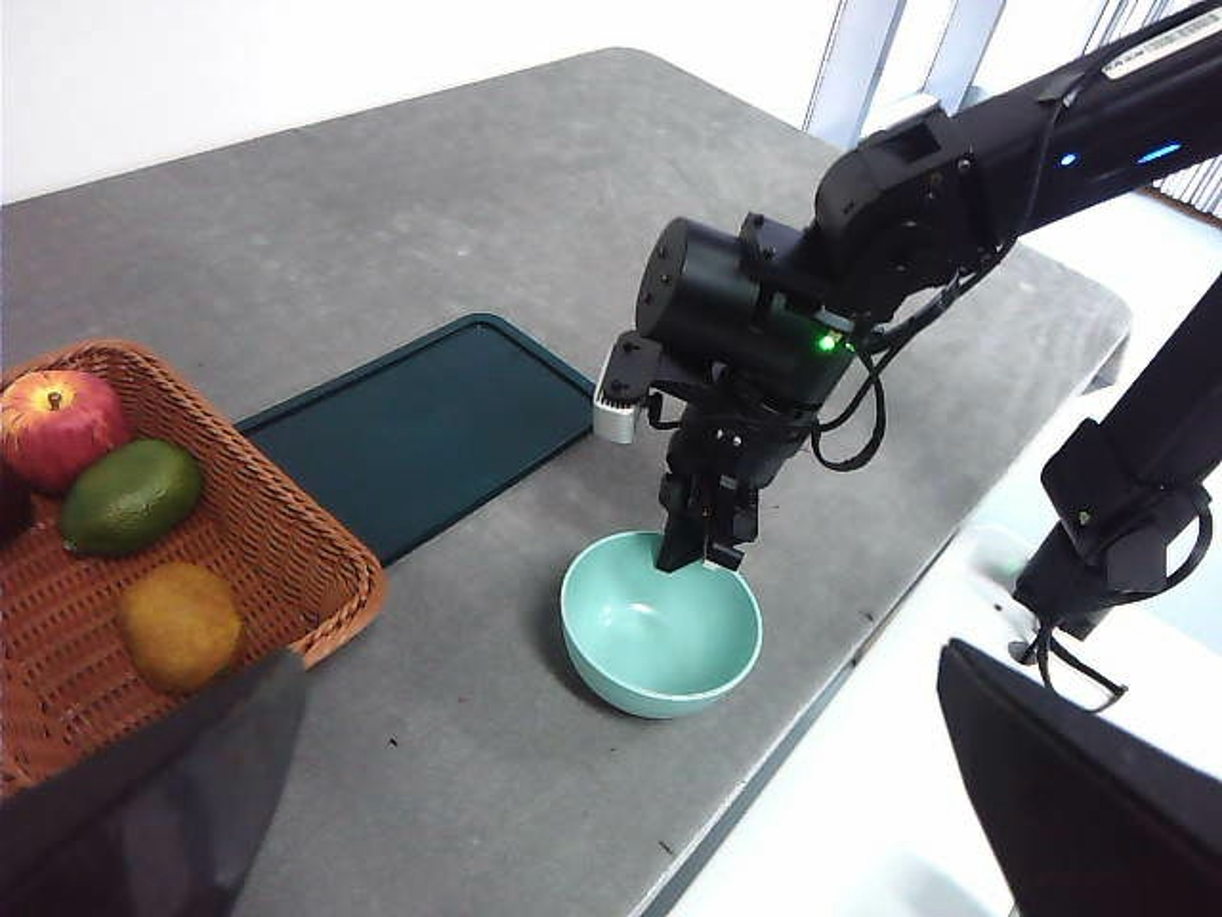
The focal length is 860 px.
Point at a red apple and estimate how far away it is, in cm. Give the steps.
Pixel: (62, 415)
Endpoints: (21, 376), (89, 463)
Size in the image = sqrt((89 - 21)**2 + (463 - 376)**2) = 110 px
True size ~ 6.6 cm
Depth = focal length * true size / size in the image = 860 * 6.6 / 110 = 51.6 cm
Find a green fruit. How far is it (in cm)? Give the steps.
Pixel: (142, 488)
Endpoints: (101, 461), (155, 539)
Size in the image = sqrt((155 - 101)**2 + (539 - 461)**2) = 95 px
True size ~ 5.4 cm
Depth = focal length * true size / size in the image = 860 * 5.4 / 95 = 48.9 cm
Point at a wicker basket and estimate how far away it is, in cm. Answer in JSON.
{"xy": [308, 583], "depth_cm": 50.7}
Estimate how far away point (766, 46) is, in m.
1.683
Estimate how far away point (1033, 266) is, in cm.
99.8
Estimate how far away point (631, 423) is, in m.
0.470
